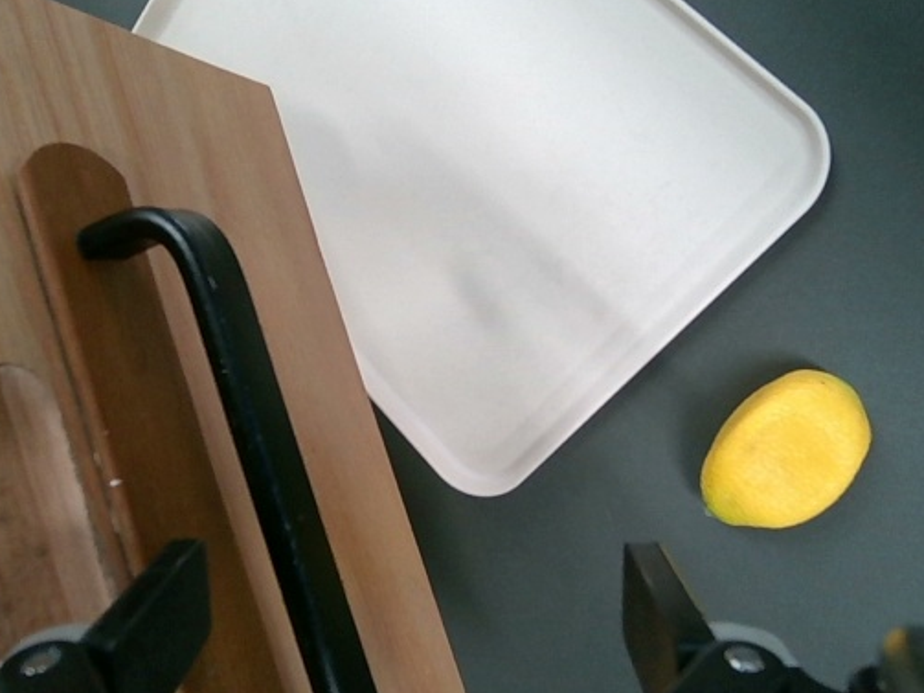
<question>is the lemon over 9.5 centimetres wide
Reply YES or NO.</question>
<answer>NO</answer>
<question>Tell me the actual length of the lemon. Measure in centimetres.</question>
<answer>About 8.3 centimetres</answer>
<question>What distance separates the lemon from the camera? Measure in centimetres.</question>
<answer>About 31.2 centimetres</answer>
